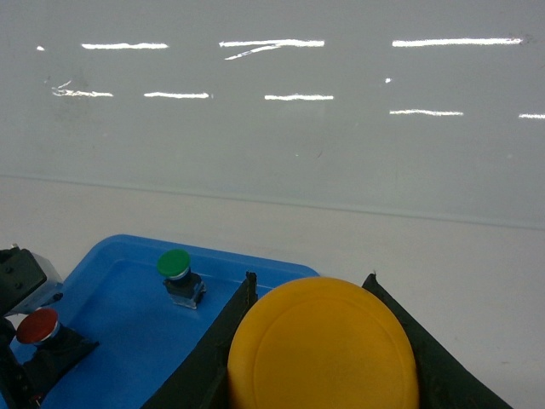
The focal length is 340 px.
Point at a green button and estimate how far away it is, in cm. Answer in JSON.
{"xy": [173, 263], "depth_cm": 37.9}
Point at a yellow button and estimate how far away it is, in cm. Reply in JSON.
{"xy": [318, 344], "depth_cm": 6.6}
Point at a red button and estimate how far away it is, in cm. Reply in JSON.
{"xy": [38, 325], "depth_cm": 31.3}
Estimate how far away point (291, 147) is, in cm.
52.9
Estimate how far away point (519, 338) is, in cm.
36.7
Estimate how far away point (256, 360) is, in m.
0.066
